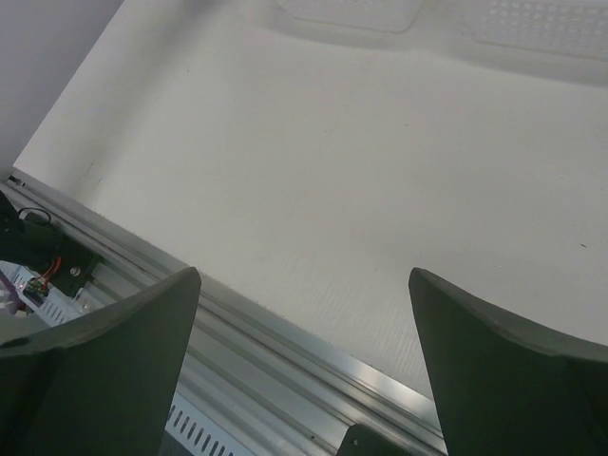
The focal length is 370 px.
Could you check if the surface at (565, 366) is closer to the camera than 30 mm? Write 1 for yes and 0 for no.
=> 0
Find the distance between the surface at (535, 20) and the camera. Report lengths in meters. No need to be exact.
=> Approximately 0.37 m
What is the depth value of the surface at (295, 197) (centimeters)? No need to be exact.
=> Approximately 46 cm
